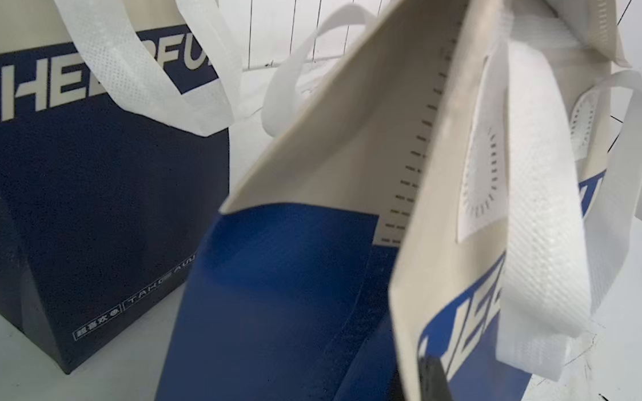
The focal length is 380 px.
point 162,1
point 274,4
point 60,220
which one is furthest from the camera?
point 274,4

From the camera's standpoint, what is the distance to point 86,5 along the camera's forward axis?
16.4cm

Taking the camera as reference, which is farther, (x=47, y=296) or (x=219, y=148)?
(x=219, y=148)

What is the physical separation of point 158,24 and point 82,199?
0.090 m

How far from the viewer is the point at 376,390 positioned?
0.356 ft

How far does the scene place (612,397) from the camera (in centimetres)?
29.6

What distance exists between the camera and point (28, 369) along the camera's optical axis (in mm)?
277

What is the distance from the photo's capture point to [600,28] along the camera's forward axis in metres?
0.122

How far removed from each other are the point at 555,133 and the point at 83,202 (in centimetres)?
22.2

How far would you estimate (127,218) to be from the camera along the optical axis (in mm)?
248

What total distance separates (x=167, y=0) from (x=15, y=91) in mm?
70

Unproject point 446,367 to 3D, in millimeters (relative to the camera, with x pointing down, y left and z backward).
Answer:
(44, -36, -107)

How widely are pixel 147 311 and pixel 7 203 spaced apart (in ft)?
0.404

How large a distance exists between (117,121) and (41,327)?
123 mm

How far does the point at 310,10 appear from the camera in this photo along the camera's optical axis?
0.657 metres

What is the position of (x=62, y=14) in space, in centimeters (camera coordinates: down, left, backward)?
(-6.7, 9.4, -16.4)

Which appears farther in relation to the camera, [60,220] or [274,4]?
[274,4]

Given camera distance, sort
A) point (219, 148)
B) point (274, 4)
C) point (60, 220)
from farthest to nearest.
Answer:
point (274, 4) → point (219, 148) → point (60, 220)

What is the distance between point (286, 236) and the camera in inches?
4.66

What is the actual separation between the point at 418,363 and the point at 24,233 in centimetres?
20.0

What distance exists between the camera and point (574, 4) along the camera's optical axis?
4.53 inches

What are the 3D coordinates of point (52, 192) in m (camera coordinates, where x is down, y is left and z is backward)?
(-0.006, 0.120, -0.211)
